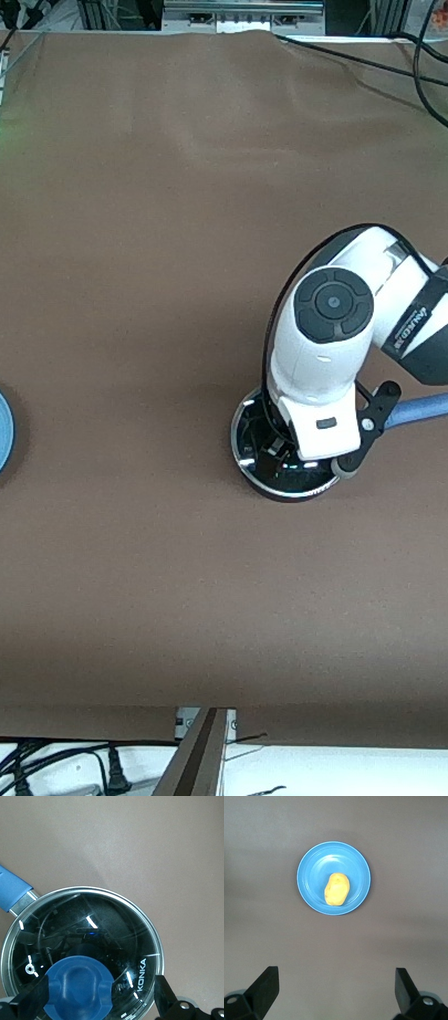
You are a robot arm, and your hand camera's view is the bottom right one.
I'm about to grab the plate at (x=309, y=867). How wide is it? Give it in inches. 7.9 inches
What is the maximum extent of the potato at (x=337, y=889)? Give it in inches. 3.5 inches
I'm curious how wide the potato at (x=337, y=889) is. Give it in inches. 2.3 inches
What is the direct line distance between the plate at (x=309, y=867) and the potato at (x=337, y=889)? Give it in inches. 4.0 inches
